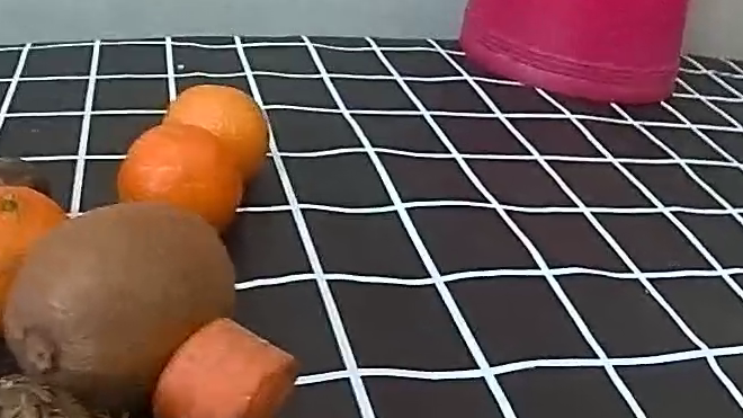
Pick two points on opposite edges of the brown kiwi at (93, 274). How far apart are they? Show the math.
Actual size ~ 4.0 cm
Edge pixels: (50, 233), (173, 352)
Apparent size = sqrt((173 - 50)**2 + (352 - 233)**2) = 171 px
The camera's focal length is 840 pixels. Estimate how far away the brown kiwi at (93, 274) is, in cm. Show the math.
Depth = focal length * actual size / apparent size = 840 * 4.0 / 171 = 19.6 cm
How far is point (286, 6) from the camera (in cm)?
50.2
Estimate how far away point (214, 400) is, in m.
0.177
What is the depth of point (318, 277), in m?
0.264
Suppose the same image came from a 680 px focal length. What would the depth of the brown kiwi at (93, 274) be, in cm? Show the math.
Depth = focal length * actual size / apparent size = 680 * 4.0 / 171 = 15.9 cm
